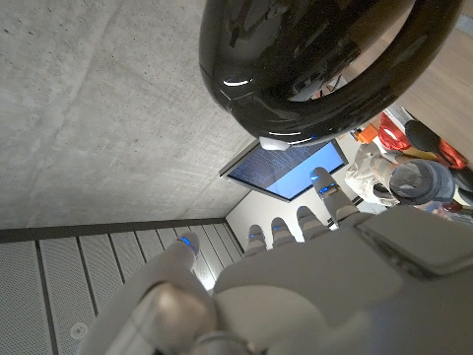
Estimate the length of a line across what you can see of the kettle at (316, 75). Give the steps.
True span ≈ 17.2 cm
Edge pixels: (201, 75), (420, 75)
Span in the image = 420 - 201 = 219 px
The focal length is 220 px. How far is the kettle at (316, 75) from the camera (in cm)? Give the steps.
Distance = focal length × true span / span in the image = 220 × 17.2 / 219 = 17.3 cm
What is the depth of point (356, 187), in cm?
139.4
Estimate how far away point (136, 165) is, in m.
1.30
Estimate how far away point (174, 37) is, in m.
0.93
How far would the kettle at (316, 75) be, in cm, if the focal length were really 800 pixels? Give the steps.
Distance = focal length × true span / span in the image = 800 × 17.2 / 219 = 62.8 cm
